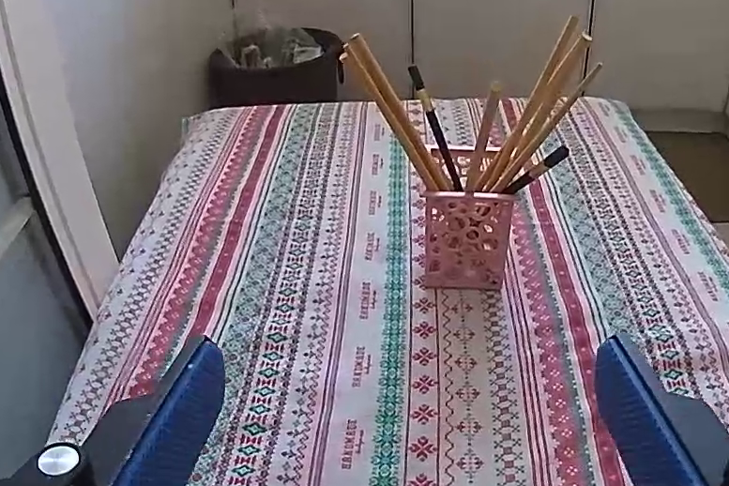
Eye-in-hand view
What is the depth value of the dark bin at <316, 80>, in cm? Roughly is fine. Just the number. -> 104
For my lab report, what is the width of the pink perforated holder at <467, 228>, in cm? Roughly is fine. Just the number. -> 7
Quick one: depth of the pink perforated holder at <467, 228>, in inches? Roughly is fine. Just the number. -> 18
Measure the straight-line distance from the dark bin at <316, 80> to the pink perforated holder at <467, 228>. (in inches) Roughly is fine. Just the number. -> 26
